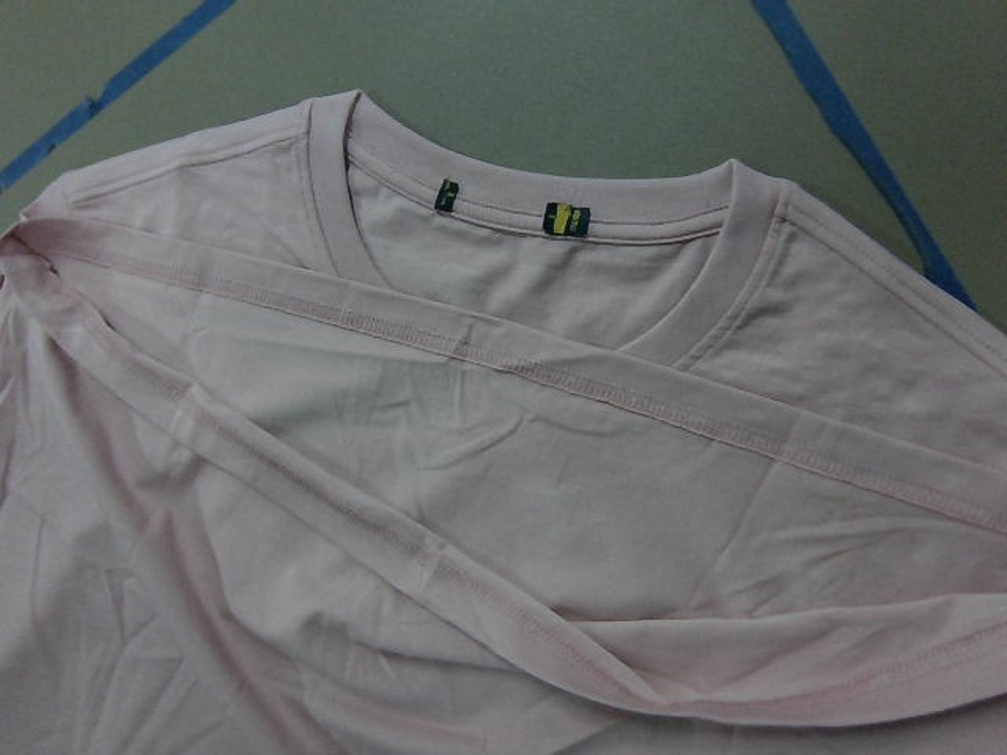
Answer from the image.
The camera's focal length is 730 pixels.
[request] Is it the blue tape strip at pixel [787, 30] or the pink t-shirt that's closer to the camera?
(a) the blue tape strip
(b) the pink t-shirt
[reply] a
